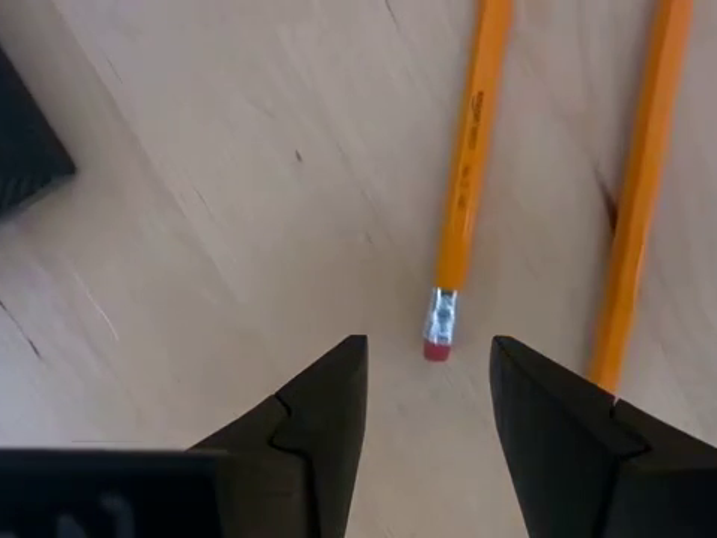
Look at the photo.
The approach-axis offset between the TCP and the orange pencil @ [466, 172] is 2 centimeters.
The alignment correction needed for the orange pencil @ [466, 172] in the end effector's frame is 1 centimeter right and 4 centimeters up.
